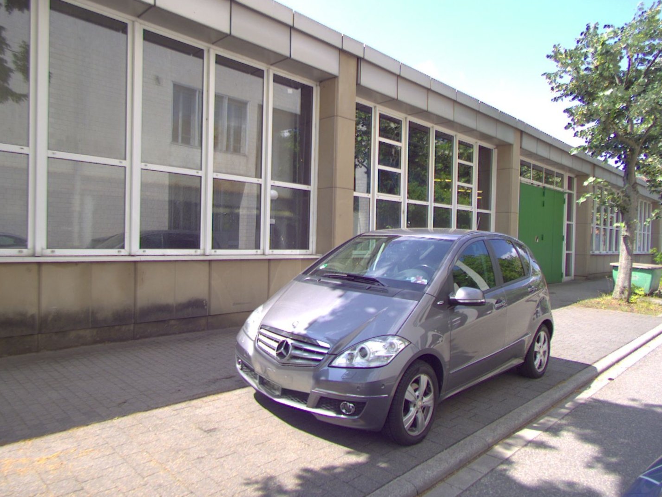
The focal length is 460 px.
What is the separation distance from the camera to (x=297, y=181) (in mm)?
9588

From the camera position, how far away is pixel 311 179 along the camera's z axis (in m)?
8.52

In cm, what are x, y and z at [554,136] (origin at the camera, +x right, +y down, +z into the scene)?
(727, -353, 1601)

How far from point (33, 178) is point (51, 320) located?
1.63 metres

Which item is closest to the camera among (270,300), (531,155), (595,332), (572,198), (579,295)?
(270,300)

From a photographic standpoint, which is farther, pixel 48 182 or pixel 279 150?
pixel 279 150

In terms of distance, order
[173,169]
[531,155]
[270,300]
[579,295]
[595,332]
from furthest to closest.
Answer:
[531,155] > [579,295] > [595,332] > [173,169] > [270,300]

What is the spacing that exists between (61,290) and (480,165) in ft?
41.7

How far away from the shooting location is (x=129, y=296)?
588cm

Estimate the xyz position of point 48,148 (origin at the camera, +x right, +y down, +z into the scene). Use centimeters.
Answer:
(-337, -115, 518)

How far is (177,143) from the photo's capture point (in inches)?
273

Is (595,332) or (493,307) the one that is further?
(595,332)

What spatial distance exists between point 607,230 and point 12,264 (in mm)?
25026

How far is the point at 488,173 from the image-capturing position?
1384cm

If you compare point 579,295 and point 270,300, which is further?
point 579,295

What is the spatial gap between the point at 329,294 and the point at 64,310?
11.4 ft

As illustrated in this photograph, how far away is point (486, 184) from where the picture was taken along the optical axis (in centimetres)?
1477

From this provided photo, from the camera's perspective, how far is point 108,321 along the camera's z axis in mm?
5689

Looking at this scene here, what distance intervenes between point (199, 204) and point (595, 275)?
66.9ft

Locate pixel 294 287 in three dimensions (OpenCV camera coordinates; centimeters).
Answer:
(-35, 35, 431)

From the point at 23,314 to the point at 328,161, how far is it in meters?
5.39

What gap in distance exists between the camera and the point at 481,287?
3.95 m

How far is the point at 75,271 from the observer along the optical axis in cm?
535
